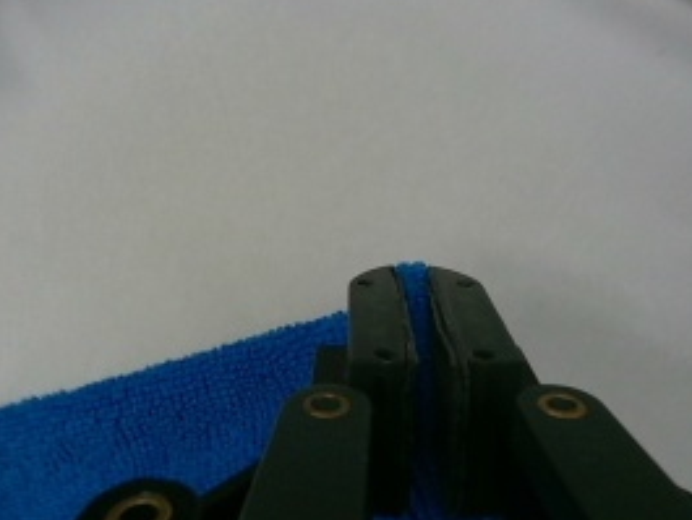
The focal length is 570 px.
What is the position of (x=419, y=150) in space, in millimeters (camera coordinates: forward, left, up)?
(151, -20, 29)

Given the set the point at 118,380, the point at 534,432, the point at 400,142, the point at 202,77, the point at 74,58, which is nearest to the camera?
the point at 534,432

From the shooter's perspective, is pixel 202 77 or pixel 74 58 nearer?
pixel 202 77

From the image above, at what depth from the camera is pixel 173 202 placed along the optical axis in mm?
172

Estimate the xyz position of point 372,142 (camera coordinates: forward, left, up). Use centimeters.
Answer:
(15.8, -0.7, 3.2)

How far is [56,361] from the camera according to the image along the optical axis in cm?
15.8

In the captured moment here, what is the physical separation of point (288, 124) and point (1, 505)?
119 mm

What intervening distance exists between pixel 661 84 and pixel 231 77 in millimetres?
127

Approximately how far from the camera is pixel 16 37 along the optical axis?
247 mm

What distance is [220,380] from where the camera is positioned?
0.111 meters

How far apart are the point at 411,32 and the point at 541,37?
0.127ft

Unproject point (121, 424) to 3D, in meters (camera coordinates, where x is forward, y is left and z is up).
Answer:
(0.115, 0.045, -0.033)

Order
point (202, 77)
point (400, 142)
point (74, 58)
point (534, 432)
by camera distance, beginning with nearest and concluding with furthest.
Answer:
1. point (534, 432)
2. point (400, 142)
3. point (202, 77)
4. point (74, 58)

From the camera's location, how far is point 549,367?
115mm

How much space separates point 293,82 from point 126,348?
9.3 centimetres

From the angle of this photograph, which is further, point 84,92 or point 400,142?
point 84,92

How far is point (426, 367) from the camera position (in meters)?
0.090

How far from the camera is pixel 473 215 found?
137 millimetres

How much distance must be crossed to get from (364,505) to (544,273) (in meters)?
0.086

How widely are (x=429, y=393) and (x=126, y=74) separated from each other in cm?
17.6

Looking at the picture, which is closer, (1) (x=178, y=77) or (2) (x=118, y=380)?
(2) (x=118, y=380)

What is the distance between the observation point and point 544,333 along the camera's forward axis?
119mm

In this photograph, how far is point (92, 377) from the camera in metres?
0.151
